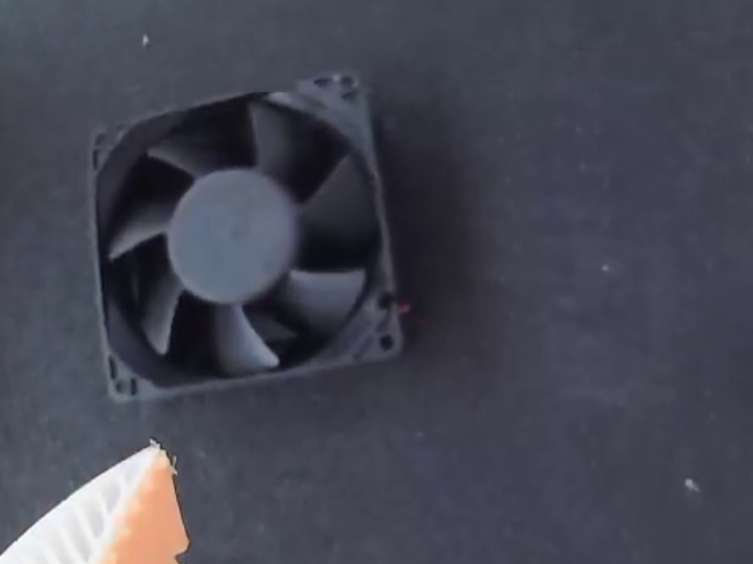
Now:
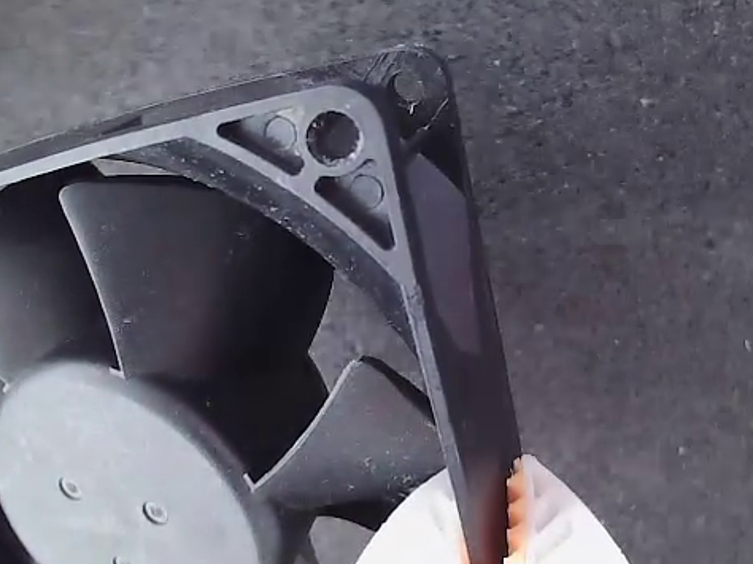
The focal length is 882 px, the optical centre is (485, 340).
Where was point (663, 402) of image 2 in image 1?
[449, 349]
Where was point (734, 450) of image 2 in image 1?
[503, 381]
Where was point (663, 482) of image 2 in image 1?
[456, 410]
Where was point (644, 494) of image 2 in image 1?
[444, 421]
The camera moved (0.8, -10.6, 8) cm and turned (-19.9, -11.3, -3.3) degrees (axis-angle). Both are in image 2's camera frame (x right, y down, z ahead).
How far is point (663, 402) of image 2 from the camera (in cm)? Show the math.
Same point in image 1: (449, 349)
Lens distortion: small
Without the rotation = (449, 349) rotated by (19.9, 11.3, 3.3) degrees = (638, 31)
Disparity in y = 31 - 402 = -371 px
Pixels from centre = 31 - 340 = -309 px
Depth = (focal length × move down - pixels from centre × move ahead) / disparity = (882 × (-10.6) - (-309) × 8) / (-371) = (-9349.2 - (-2472)) / (-371) = -6877.2 / (-371) = 18.5 cm
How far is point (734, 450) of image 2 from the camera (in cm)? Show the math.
Same point in image 1: (503, 381)
Lens distortion: too large to triangulate
Depth ≈ 18.7 cm
